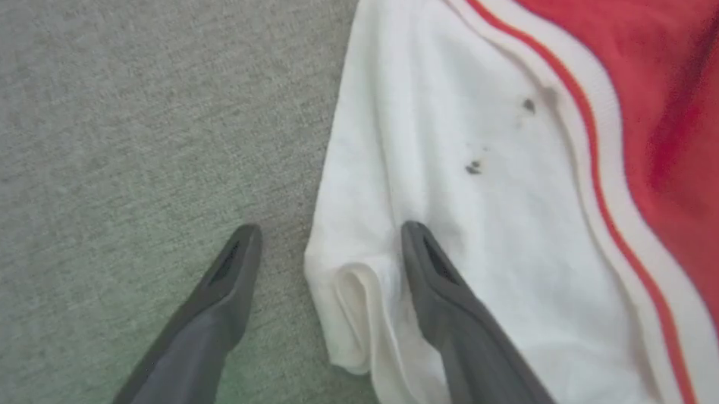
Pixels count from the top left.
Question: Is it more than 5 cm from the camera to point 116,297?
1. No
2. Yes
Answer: 2. Yes

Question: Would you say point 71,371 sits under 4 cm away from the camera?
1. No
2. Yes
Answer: 1. No

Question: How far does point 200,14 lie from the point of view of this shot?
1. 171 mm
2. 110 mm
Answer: 2. 110 mm

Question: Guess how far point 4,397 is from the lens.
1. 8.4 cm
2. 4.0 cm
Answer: 1. 8.4 cm

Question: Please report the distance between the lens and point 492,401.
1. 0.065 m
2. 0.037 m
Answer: 1. 0.065 m

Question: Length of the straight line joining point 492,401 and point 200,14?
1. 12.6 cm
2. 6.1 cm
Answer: 1. 12.6 cm

